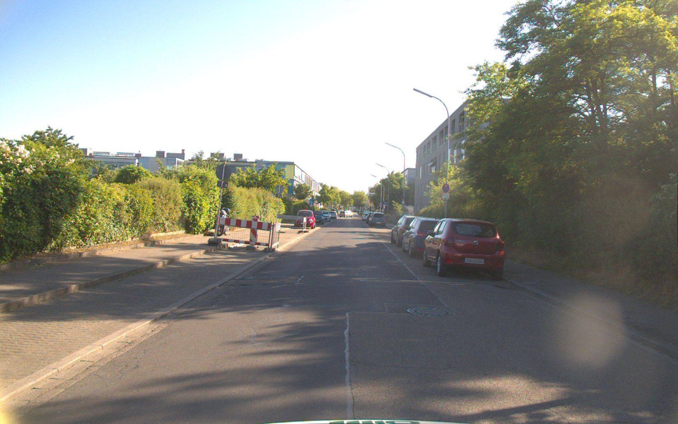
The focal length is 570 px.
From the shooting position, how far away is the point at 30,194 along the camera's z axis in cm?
1164

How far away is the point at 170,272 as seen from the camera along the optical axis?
13.9m

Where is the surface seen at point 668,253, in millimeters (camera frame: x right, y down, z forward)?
(6206, 811, 10912)

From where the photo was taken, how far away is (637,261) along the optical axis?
40.0 ft

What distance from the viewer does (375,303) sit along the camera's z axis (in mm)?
9660

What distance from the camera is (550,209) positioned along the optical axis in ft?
58.6

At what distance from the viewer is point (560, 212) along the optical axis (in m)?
17.2

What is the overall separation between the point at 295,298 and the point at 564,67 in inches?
355

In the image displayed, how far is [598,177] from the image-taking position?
1415 cm

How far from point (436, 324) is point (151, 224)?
14513 millimetres

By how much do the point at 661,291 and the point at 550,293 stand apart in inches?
82.0

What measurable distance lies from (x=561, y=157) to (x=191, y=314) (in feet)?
33.3

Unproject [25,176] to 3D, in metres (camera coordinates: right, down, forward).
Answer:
(-6.50, -0.62, 11.61)

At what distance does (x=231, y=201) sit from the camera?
32.5 meters

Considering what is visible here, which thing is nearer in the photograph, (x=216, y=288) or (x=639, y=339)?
(x=639, y=339)

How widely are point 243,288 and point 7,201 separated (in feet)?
15.9

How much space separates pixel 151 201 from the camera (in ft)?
62.8

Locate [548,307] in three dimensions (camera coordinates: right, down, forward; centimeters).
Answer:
(384, 178, 1074)

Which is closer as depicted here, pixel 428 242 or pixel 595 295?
pixel 595 295

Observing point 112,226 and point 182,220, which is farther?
point 182,220

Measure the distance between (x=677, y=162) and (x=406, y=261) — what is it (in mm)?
8391

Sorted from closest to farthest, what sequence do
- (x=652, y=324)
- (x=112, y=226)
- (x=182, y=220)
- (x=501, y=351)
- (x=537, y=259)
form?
1. (x=501, y=351)
2. (x=652, y=324)
3. (x=112, y=226)
4. (x=537, y=259)
5. (x=182, y=220)

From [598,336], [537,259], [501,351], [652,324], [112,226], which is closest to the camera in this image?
[501,351]
